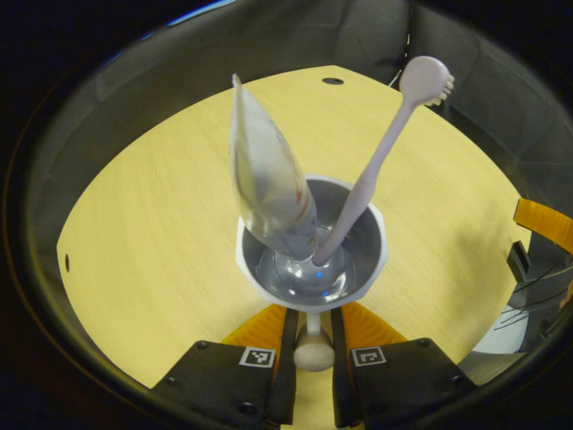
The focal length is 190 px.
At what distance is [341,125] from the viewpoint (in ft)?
0.992

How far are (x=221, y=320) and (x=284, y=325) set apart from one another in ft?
0.454

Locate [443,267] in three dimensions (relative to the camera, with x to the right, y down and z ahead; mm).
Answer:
(212, 83, 185)

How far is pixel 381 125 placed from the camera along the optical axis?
30.0 centimetres

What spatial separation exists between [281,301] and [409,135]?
0.389 metres

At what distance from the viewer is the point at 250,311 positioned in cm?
19.3

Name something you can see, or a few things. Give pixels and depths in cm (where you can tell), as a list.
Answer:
- yellow wooden desktop (158,196): 26.8 cm
- white cup (304,279): 13.9 cm
- pale toothbrush (376,161): 7.9 cm
- silver toothpaste tube (269,179)

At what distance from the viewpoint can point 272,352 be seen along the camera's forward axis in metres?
0.067

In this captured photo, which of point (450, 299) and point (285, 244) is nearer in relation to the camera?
point (285, 244)

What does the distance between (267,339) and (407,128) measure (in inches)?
17.36

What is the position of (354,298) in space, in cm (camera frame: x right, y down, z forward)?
(3.3, 4.8, 8.2)

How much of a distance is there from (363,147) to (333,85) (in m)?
0.276

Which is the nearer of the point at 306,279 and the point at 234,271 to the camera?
the point at 306,279

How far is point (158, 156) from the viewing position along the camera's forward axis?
0.312 m

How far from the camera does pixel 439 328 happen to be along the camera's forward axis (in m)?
0.148

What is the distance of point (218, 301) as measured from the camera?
19.8 cm

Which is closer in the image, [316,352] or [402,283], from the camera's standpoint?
[316,352]

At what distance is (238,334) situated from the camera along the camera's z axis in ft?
0.284
